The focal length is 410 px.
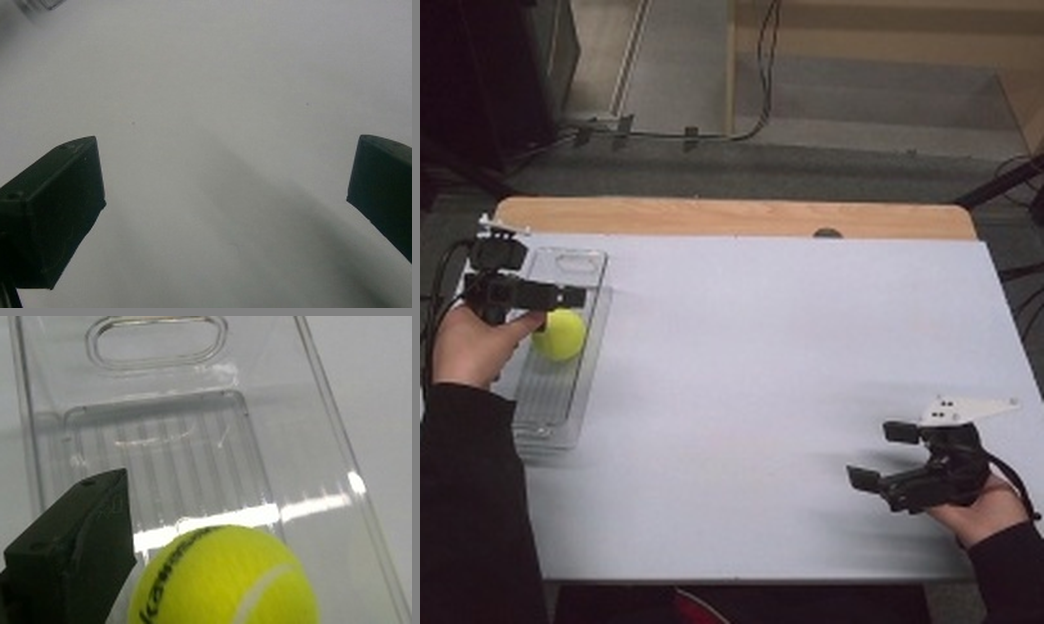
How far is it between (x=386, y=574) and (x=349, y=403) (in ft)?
0.328

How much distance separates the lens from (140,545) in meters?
0.192

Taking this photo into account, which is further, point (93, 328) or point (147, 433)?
point (147, 433)

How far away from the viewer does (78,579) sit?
71mm

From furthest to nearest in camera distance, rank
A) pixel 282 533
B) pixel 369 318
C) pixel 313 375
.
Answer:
1. pixel 369 318
2. pixel 313 375
3. pixel 282 533

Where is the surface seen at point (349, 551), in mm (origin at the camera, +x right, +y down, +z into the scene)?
(73, 42, 202)

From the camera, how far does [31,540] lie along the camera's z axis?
0.070 m

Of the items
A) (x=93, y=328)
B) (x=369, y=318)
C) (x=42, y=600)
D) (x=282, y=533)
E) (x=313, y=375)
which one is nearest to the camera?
(x=42, y=600)

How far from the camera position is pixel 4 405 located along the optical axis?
0.213 m

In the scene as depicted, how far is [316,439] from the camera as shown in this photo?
224mm

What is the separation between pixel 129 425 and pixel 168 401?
0.080ft

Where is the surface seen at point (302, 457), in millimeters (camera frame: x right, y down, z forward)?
(52, -7, 219)

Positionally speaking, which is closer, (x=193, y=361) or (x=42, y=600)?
(x=42, y=600)

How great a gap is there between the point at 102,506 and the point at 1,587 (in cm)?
2.3

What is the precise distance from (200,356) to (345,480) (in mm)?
100

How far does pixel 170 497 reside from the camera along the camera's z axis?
0.201m

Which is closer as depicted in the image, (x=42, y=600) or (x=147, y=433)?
(x=42, y=600)

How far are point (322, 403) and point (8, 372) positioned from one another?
169 mm

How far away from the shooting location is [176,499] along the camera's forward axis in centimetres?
20.1

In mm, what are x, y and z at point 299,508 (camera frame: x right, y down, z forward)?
(49, 20, 208)

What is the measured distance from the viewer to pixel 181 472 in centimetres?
20.6

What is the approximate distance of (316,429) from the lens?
0.742 ft
